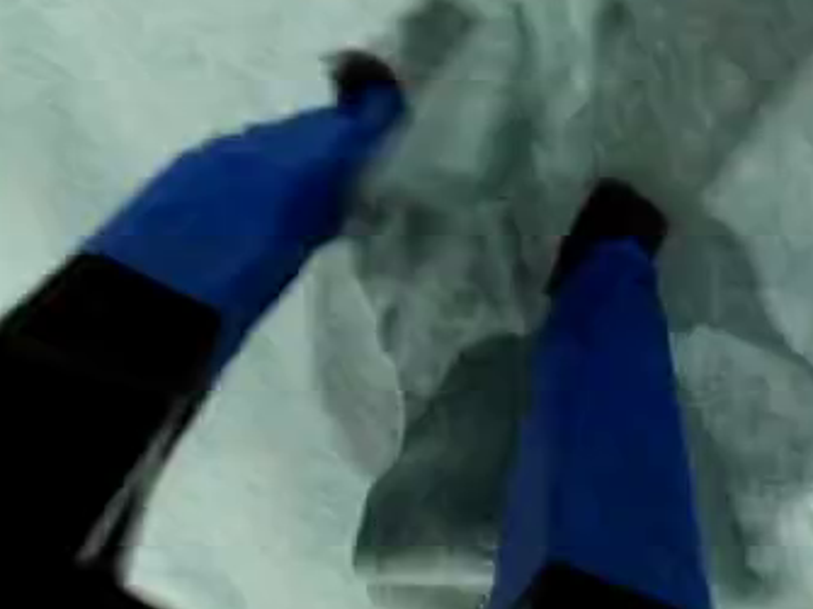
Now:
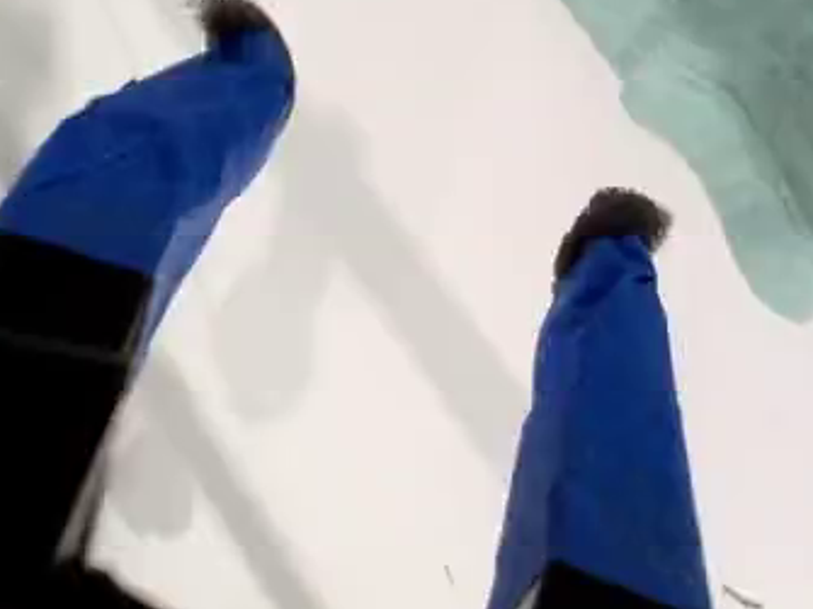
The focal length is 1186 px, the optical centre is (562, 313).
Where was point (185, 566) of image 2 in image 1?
out of view
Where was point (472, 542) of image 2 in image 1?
out of view
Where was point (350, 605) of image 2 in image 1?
out of view
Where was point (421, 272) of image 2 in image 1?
out of view
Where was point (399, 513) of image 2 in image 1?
out of view
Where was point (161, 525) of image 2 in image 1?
out of view
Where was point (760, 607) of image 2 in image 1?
out of view
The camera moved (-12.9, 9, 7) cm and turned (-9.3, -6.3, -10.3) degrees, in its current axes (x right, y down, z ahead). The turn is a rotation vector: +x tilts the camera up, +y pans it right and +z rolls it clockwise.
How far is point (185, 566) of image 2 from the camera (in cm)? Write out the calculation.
Same point in image 1: out of view, so can't triangulate
Depth by eye ~ 44.6 cm
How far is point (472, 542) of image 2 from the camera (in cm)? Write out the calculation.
Same point in image 1: out of view, so can't triangulate
Depth by eye ~ 33.3 cm
